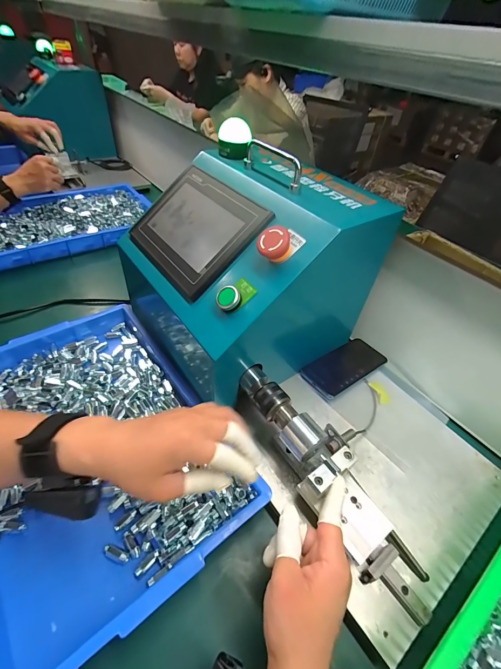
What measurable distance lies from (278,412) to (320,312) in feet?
0.91

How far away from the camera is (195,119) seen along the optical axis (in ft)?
5.85

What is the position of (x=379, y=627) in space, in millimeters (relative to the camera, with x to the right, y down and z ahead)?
(127, 288, 308)

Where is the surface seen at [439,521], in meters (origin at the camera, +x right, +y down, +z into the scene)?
(0.233, 0.231, 0.385)

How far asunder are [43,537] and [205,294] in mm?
334

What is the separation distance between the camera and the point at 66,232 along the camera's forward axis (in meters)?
0.81

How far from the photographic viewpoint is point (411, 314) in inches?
19.79

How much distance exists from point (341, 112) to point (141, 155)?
1784 millimetres

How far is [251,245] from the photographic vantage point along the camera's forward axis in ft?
1.26

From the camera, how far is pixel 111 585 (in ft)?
1.08

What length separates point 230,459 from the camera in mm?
290

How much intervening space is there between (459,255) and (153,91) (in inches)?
75.99

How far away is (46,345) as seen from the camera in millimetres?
523

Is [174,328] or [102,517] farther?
[174,328]

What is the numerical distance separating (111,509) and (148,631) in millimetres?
124

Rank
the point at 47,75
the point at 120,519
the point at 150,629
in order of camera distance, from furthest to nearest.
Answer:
the point at 47,75 > the point at 120,519 > the point at 150,629

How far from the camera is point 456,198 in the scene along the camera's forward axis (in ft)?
6.28

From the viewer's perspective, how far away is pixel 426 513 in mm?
389

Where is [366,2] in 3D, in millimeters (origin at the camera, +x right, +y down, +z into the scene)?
(134, -384, 361)

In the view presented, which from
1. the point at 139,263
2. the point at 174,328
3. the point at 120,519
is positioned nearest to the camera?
the point at 120,519

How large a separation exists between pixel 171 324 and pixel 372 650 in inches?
20.15

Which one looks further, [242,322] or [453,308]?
[453,308]

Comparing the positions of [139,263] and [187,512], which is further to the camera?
[139,263]
